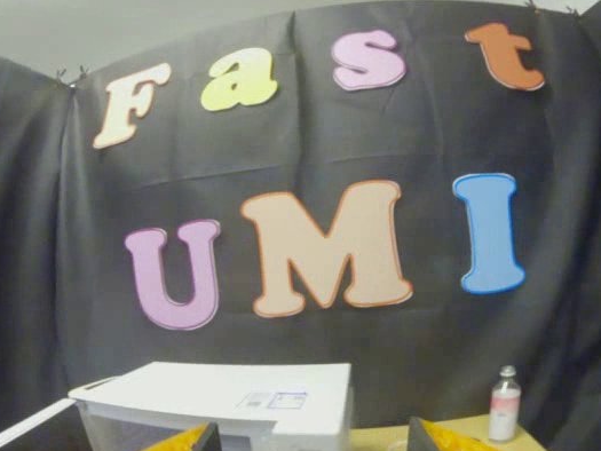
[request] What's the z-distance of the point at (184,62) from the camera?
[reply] around 104.6 centimeters
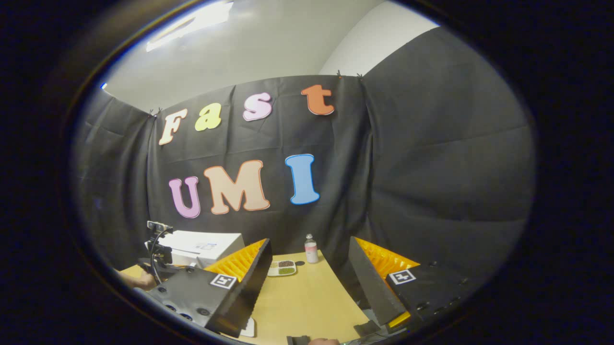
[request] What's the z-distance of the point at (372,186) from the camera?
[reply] around 85.2 centimeters
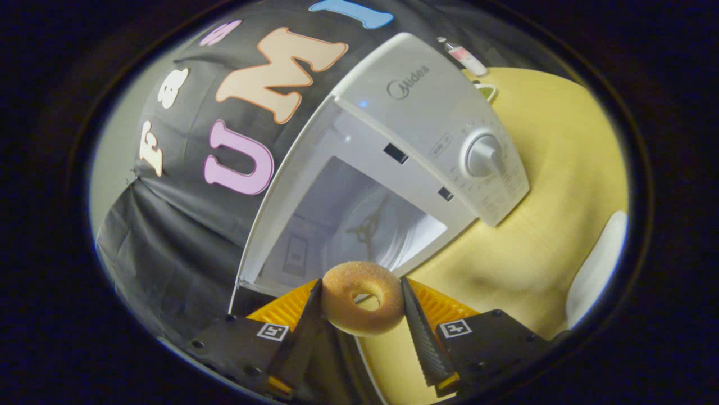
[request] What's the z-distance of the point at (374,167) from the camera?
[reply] around 15.0 centimeters
